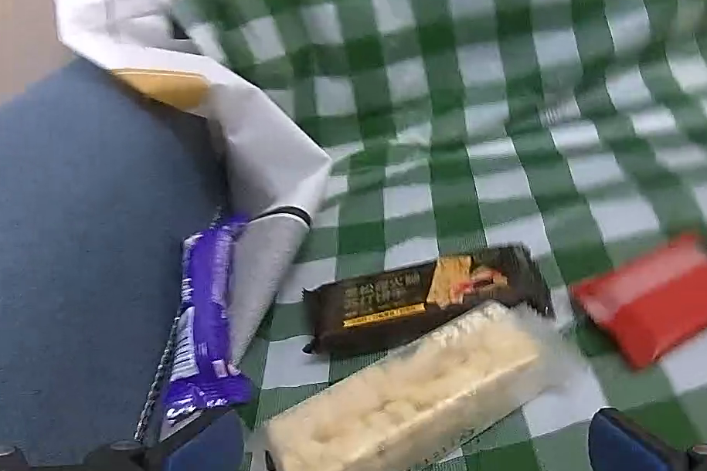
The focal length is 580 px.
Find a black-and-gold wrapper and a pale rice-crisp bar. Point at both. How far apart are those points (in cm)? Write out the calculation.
Black-and-gold wrapper: pixel (426, 296), depth: about 26.7 cm
Pale rice-crisp bar: pixel (407, 416), depth: about 19.7 cm
Gap in the image plane: about 4.0 cm
Depth gap = 26.7 - 19.7 = 7.0 cm
Total distance = sqrt(gap in the image plane^2 + depth gap^2) = sqrt(4.0^2 + 7.0^2) = 8.1 cm
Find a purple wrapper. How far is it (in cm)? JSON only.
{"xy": [206, 323], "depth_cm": 24.2}
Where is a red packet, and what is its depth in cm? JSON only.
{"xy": [666, 296], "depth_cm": 24.2}
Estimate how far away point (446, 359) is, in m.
0.214
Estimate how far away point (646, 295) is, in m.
0.245
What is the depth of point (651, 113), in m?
0.399
